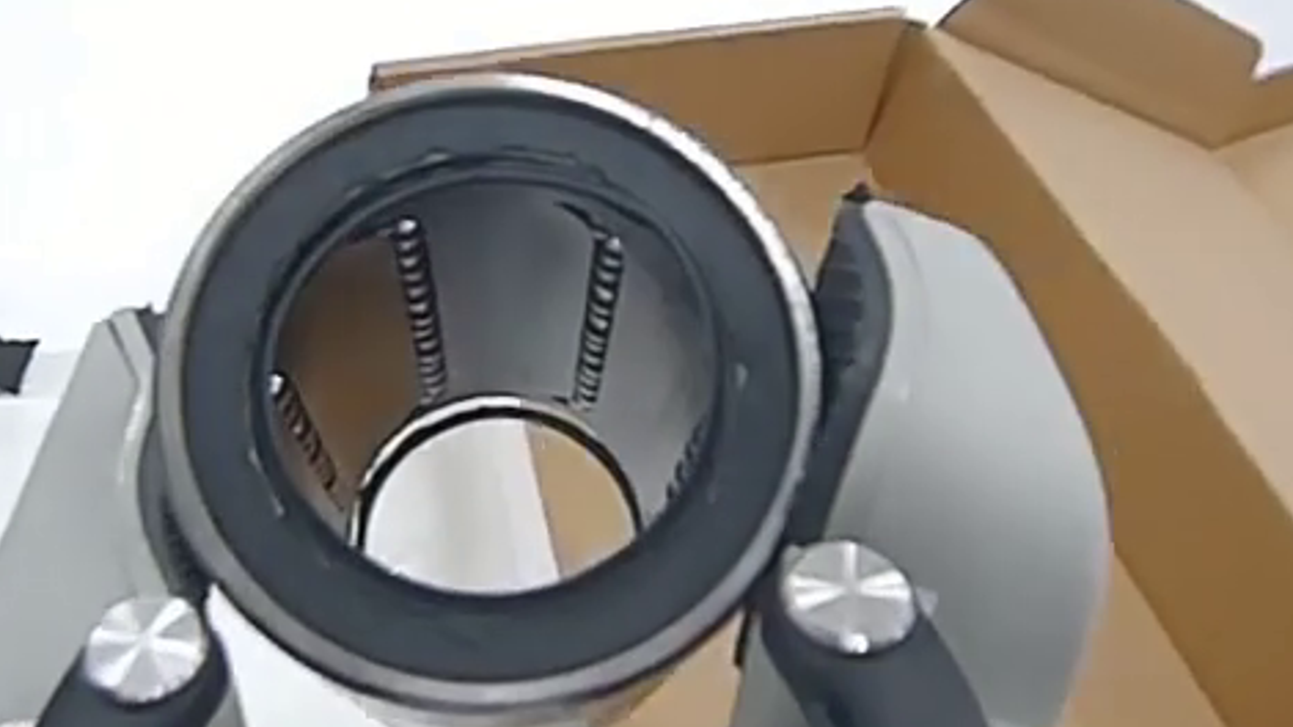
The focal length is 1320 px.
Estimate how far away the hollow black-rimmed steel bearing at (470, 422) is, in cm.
10.5
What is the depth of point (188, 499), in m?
0.10
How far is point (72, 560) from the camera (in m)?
0.10
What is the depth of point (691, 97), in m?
0.49
